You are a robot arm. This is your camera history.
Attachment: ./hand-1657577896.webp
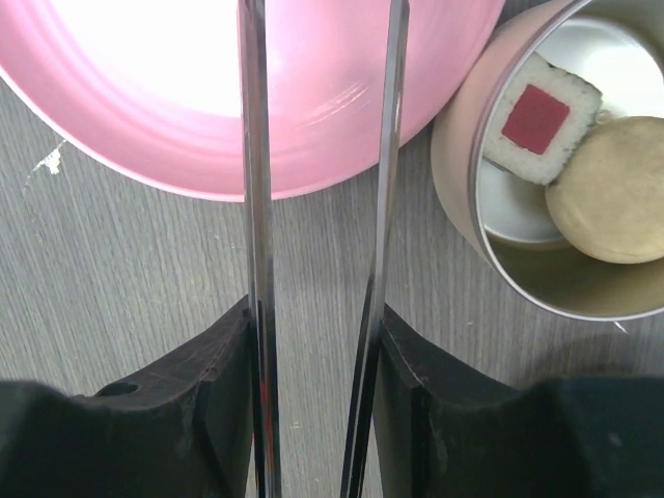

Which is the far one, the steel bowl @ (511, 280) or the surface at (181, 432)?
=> The steel bowl @ (511, 280).
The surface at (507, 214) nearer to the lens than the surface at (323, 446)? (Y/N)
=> Y.
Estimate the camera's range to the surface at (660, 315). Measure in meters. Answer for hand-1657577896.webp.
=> 0.245 m.
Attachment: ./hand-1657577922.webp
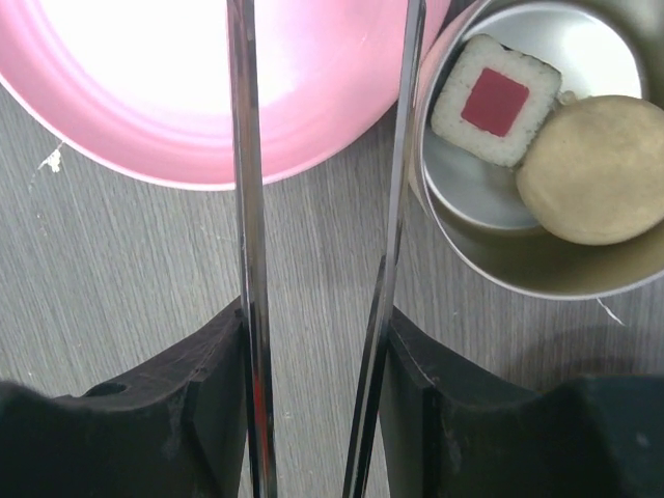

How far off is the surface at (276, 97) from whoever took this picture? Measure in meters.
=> 0.199 m.
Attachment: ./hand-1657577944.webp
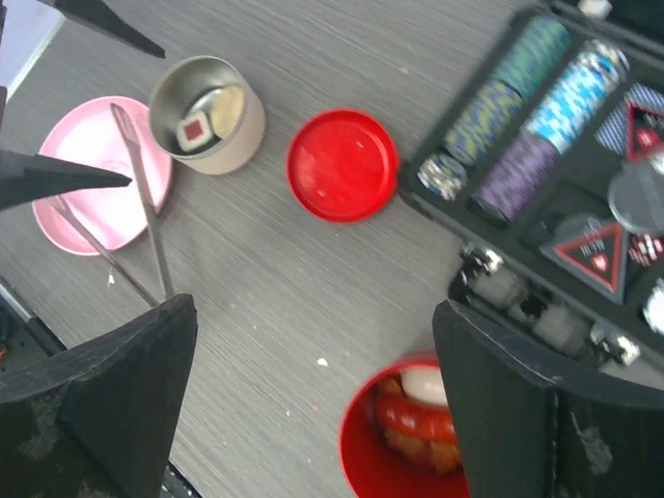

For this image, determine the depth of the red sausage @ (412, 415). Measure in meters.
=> 0.364 m.
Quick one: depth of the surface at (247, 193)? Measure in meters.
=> 0.509 m.
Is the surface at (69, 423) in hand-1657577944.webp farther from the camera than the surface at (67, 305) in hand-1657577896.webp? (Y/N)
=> N.
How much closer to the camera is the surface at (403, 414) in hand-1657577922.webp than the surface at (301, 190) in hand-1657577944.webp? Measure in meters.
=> 0.373 m.
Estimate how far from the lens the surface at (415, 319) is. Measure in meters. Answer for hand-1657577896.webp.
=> 0.237 m.
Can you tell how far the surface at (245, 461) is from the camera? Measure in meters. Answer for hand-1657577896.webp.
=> 0.109 m.
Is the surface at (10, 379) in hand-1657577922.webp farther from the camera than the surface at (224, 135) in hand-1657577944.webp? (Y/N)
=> N.
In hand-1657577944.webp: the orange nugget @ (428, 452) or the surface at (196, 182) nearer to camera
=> The orange nugget @ (428, 452).
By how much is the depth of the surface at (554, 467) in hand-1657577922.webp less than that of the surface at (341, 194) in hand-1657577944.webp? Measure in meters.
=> 0.432 m.
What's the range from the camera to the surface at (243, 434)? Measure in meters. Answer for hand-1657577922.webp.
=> 0.116 m.
